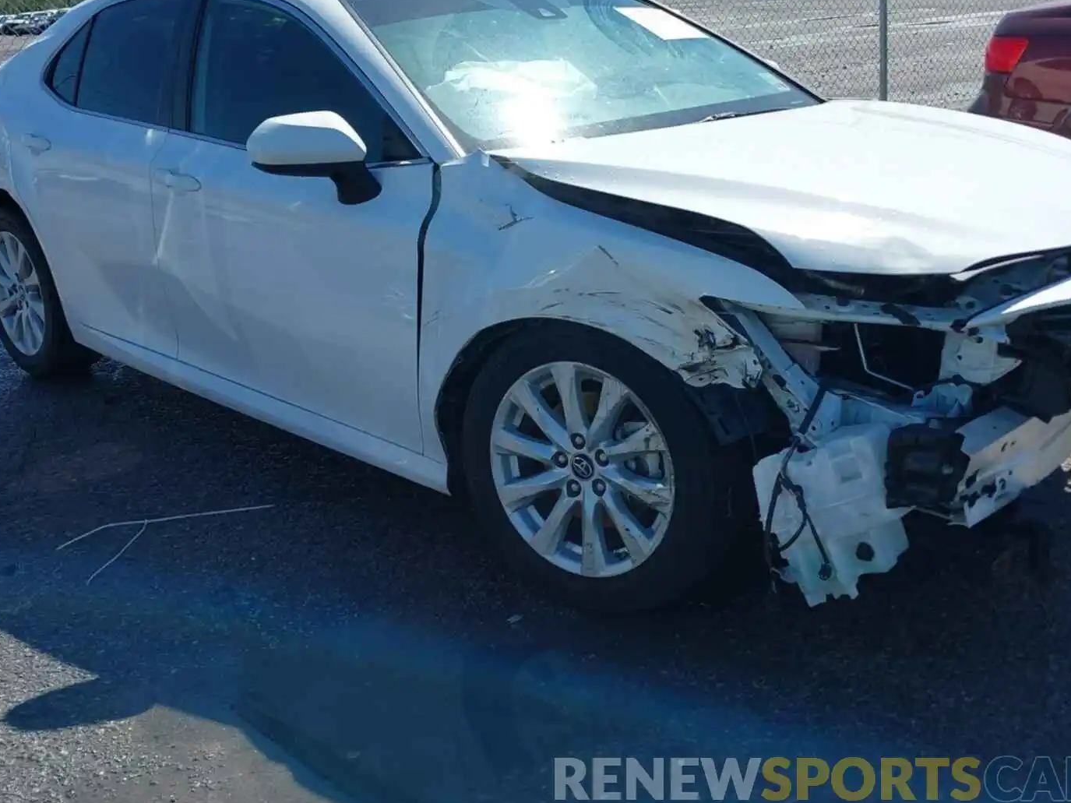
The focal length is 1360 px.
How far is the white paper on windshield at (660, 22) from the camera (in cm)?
489.8
